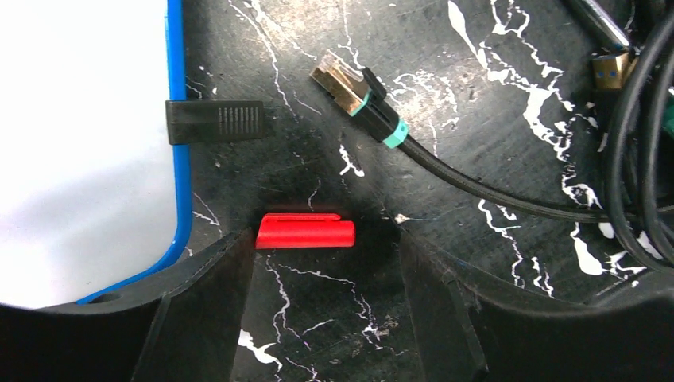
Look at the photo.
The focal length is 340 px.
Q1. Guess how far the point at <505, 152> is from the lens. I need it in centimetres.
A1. ~14.7 cm.

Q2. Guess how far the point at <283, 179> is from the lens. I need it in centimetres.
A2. ~14.5 cm.

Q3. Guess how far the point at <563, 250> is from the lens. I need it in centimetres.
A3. ~16.4 cm.

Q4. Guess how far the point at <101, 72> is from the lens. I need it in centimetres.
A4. ~9.5 cm.

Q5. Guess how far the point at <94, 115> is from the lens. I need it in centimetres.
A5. ~9.8 cm.

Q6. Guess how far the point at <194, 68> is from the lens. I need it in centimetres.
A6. ~13.0 cm.

